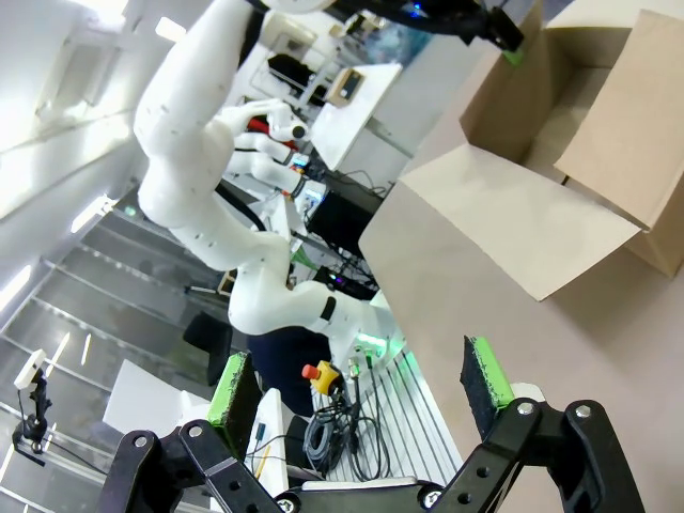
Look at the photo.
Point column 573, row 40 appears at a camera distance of 17.3 in.
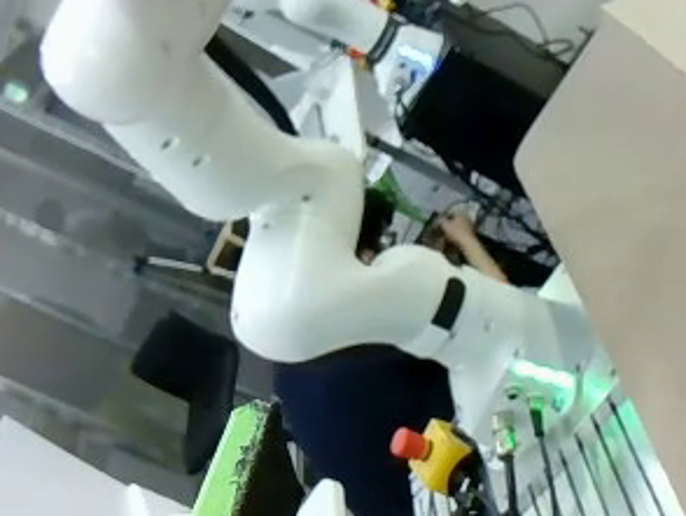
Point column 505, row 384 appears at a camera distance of 31.5 in.
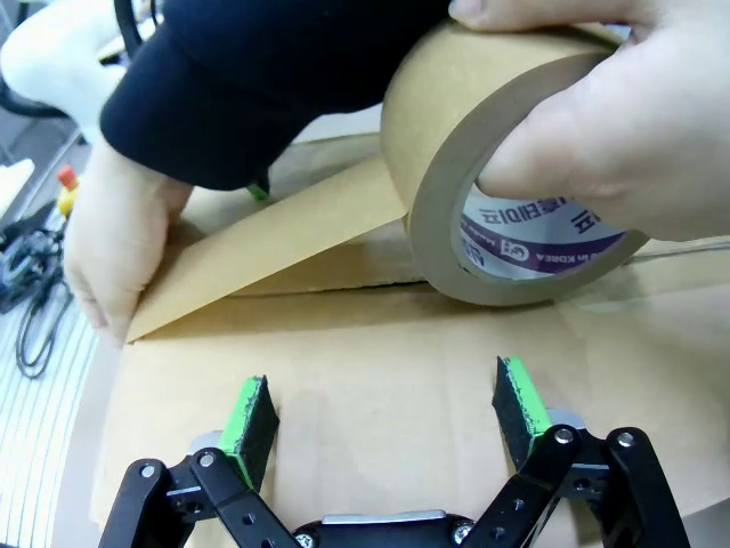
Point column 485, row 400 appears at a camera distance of 5.9 in.
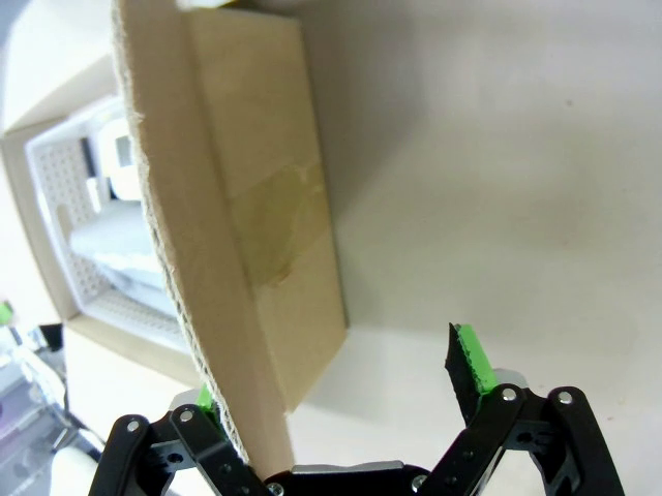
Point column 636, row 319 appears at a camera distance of 7.3 in.
